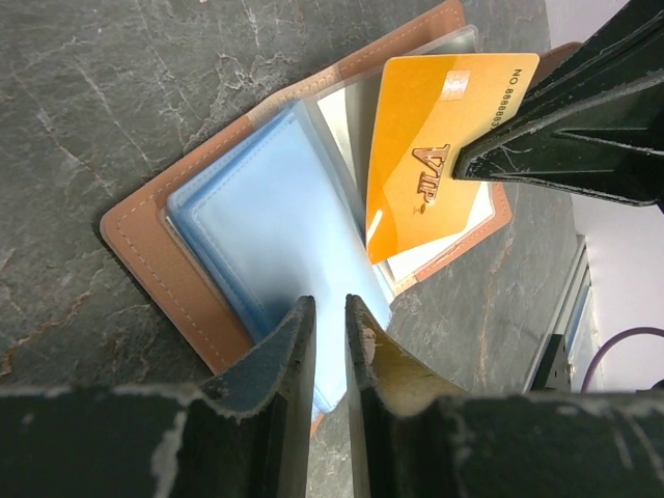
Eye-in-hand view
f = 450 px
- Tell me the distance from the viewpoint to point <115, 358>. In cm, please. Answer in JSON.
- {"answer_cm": 11}
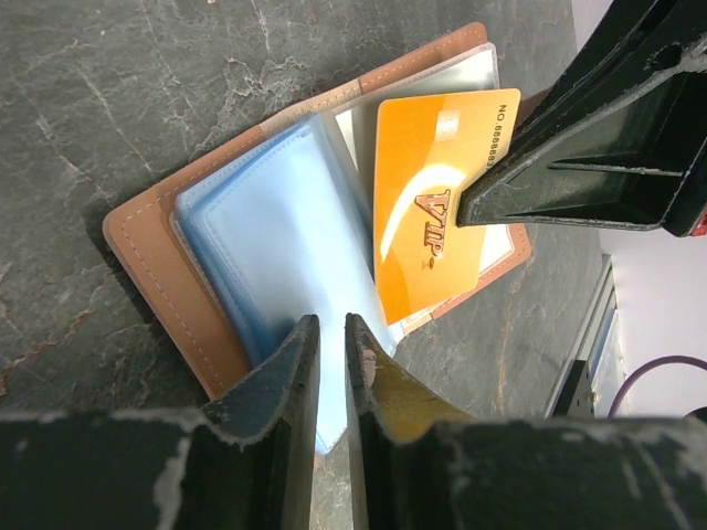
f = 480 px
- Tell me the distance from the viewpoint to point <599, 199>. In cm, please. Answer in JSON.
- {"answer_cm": 19}
